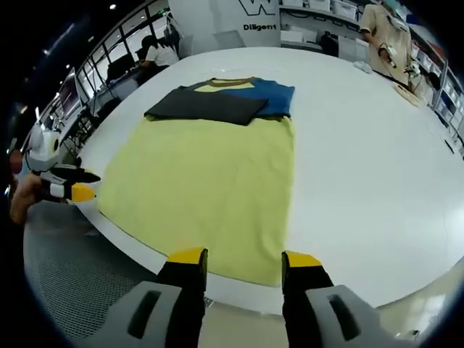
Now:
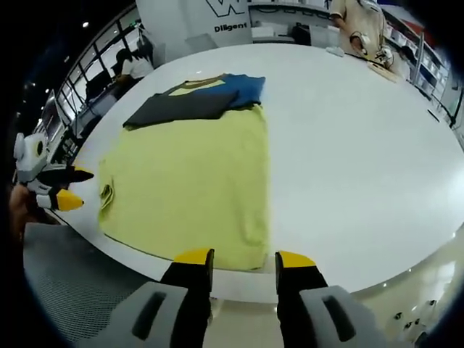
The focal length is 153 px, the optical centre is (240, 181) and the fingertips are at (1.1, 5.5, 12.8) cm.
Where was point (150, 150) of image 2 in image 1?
[171, 146]
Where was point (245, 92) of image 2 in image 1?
[274, 101]
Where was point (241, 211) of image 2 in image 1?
[261, 226]
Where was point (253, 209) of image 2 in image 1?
[272, 226]
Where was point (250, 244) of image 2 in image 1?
[266, 260]
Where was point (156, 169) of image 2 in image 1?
[175, 167]
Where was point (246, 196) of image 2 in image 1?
[267, 211]
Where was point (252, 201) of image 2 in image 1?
[272, 218]
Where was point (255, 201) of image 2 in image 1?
[275, 218]
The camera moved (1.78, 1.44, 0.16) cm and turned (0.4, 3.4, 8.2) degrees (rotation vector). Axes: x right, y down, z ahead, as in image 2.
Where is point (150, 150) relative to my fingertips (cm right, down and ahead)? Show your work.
Match in image 1: (171, 146)
Lens distortion: too large to triangulate
Estimated depth: about 22.8 cm
Right of the camera: about -15.6 cm
Down from the camera: about -5.5 cm
From the fingertips = (right, down, depth) - fingertips = (-15.6, -5.5, 22.8) - (1.1, 5.5, 12.8) = (-16.7, -11.0, 10.0) cm
Between the fingers? no
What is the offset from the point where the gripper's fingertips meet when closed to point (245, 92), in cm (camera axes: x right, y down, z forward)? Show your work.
Match in image 1: (274, 101)
Lens distortion: too large to triangulate
Estimated depth: about 26.3 cm
Right of the camera: about 0.9 cm
Down from the camera: about -17.5 cm
From the fingertips = (right, down, depth) - fingertips = (0.9, -17.5, 26.3) - (1.1, 5.5, 12.8) = (-0.2, -23.0, 13.5) cm
Between the fingers? no
